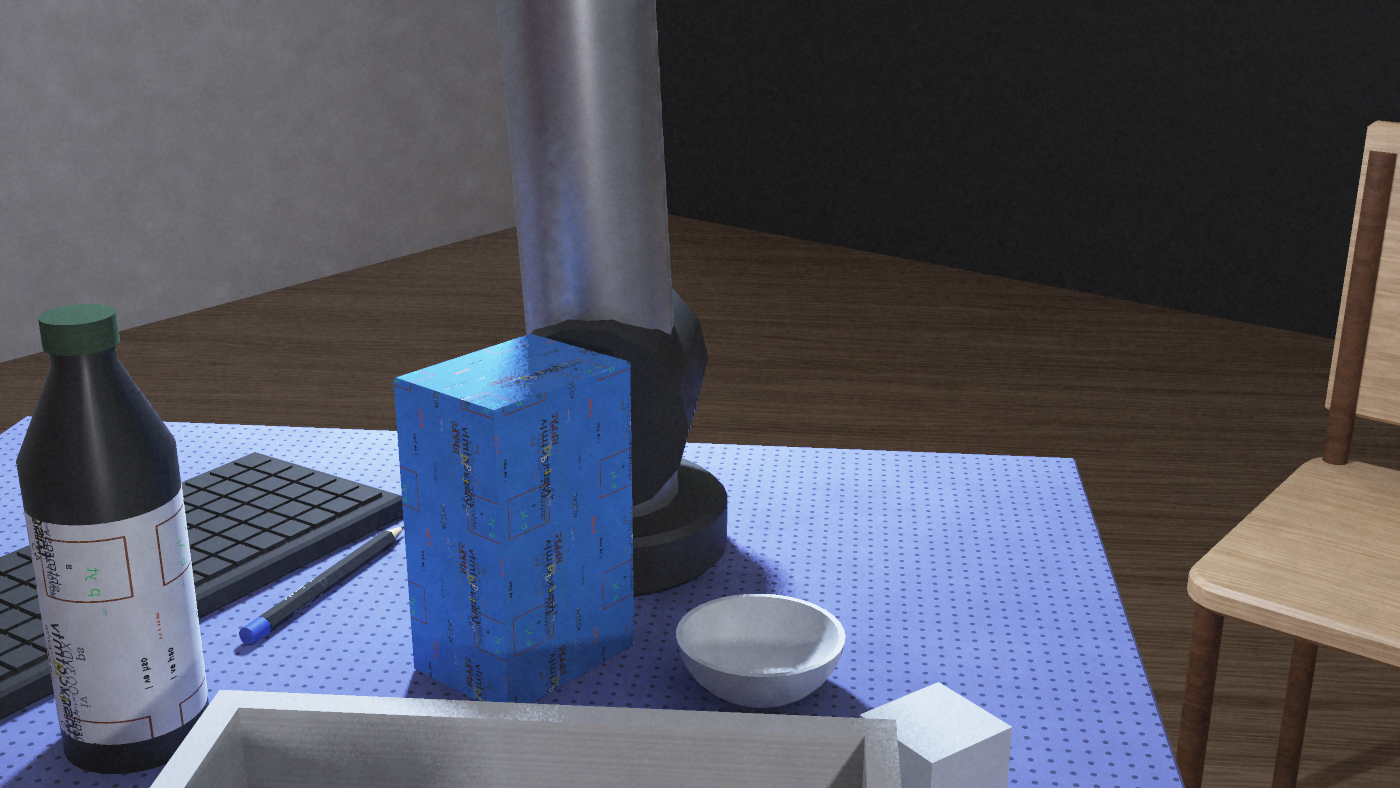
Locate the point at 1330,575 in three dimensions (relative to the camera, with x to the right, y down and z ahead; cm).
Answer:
(61.7, 17.7, 148.4)

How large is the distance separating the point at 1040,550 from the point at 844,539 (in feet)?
0.369

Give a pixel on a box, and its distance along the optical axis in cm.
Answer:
(517, 516), 68.1 cm

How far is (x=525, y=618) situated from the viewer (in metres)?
0.700

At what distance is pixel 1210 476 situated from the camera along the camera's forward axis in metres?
2.882

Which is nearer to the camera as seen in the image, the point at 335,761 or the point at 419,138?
the point at 335,761

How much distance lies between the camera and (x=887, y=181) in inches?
170.84

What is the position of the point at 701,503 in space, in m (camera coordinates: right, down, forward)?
(0.001, 0.061, 0.850)

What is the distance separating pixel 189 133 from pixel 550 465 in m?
3.356

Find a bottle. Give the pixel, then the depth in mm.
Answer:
(109, 553), 629 mm

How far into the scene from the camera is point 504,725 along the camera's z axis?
0.568 m

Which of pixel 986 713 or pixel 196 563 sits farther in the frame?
pixel 196 563

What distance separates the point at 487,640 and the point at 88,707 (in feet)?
0.568

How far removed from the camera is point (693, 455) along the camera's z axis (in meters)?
1.007

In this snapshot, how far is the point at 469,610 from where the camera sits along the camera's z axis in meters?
0.704

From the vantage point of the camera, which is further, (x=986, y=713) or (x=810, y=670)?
(x=810, y=670)

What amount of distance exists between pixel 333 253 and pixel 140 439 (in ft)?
12.019

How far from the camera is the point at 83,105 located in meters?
3.518

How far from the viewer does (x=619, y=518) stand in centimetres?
73.7
